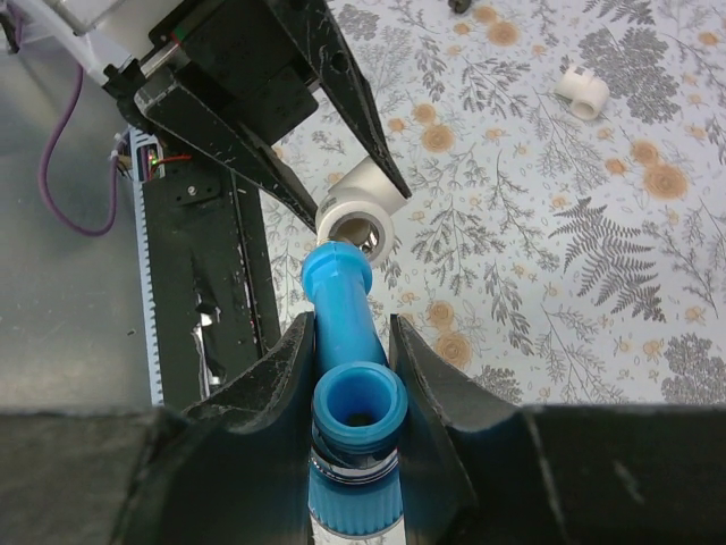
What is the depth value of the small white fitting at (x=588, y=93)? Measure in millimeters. Approx. 511 millimeters.
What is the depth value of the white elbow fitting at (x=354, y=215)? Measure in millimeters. Approx. 211 millimeters.
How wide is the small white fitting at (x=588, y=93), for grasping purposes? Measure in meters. Approx. 0.058 meters.
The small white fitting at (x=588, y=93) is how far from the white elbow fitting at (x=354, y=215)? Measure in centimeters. Approx. 44.1 centimeters.
